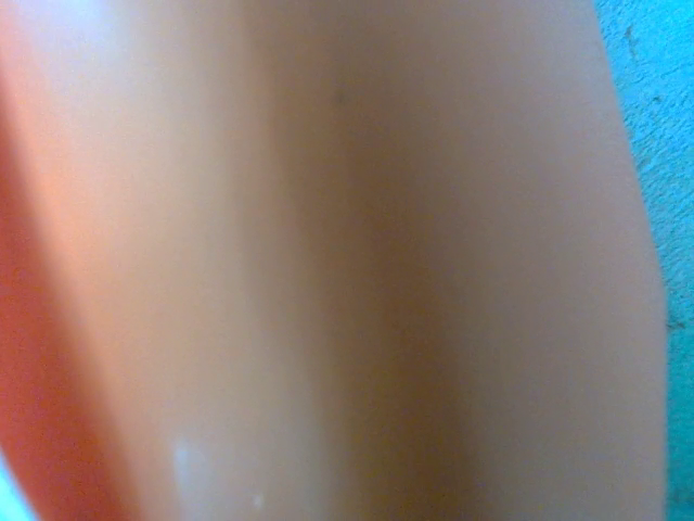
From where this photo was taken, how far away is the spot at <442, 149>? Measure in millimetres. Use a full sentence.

Looking through the camera, the spot at <442, 149> is about 71 mm away.

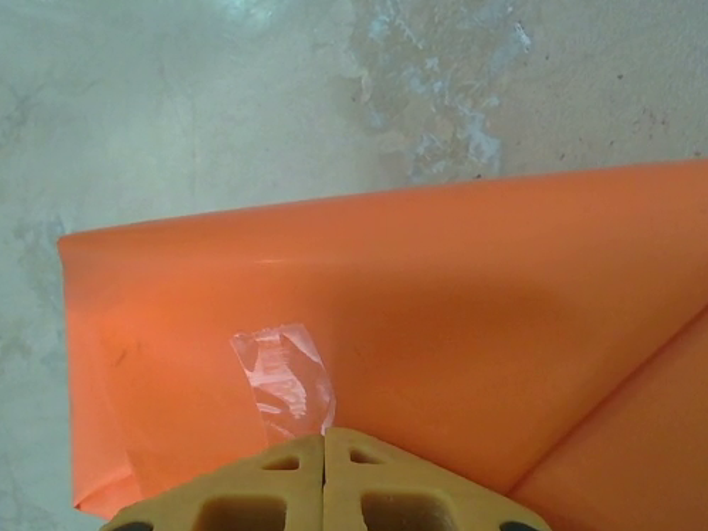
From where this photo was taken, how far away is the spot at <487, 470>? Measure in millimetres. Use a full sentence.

Looking through the camera, the spot at <487, 470> is about 75 mm away.

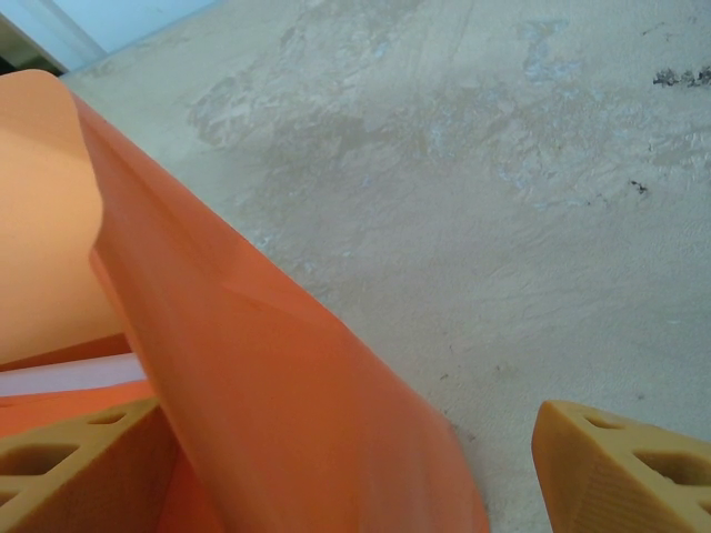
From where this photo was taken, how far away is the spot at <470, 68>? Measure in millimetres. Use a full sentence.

Looking through the camera, the spot at <470, 68> is about 296 mm away.

